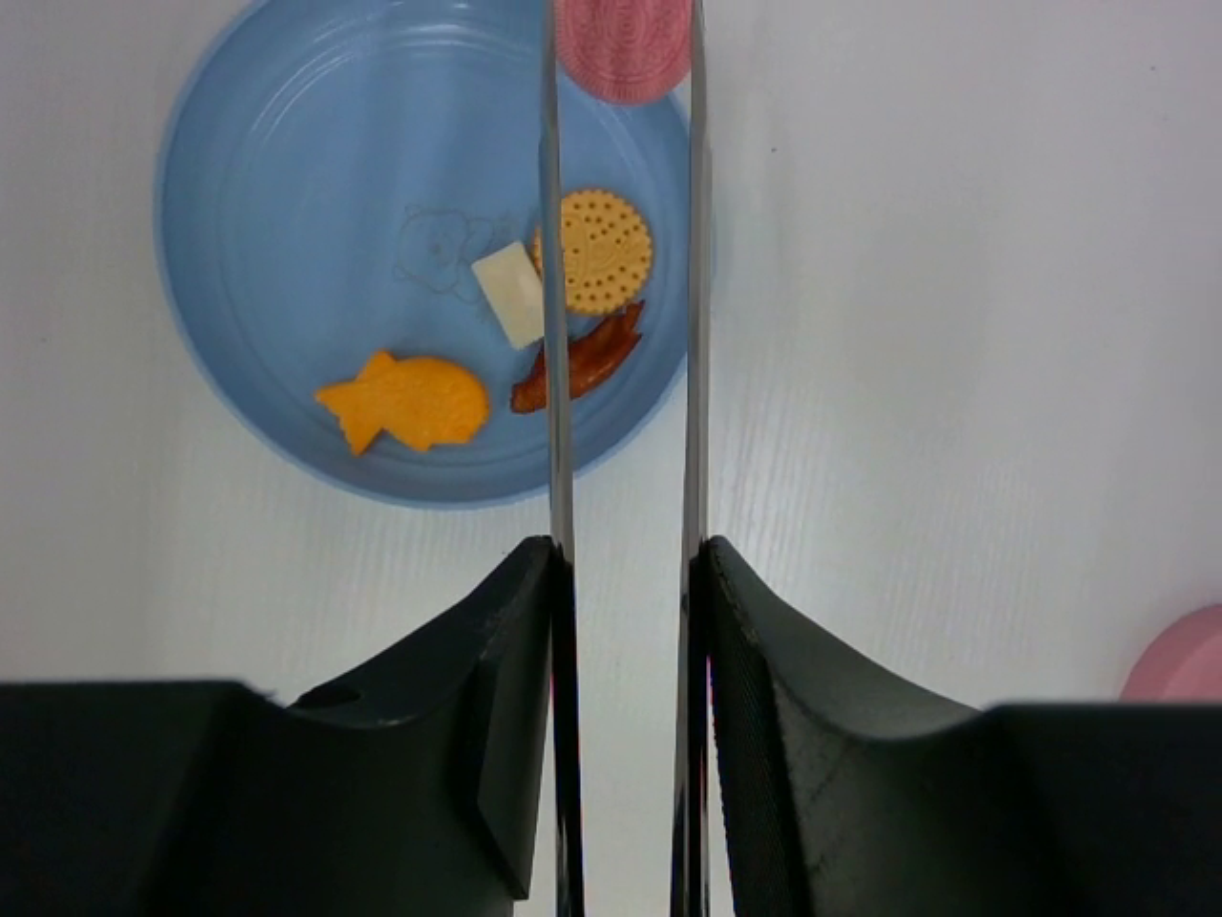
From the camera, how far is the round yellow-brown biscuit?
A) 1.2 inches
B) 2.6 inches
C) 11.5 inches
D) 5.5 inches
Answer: C
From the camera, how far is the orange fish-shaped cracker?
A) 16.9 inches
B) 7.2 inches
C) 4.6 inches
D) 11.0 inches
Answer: D
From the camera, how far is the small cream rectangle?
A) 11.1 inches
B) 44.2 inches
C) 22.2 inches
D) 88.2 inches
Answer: A
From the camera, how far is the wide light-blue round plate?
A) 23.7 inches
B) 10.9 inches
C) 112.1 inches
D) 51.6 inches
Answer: B
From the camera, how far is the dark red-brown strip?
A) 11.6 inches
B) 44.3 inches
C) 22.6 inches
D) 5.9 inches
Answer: A
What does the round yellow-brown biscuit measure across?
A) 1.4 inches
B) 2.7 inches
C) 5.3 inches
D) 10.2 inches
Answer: A
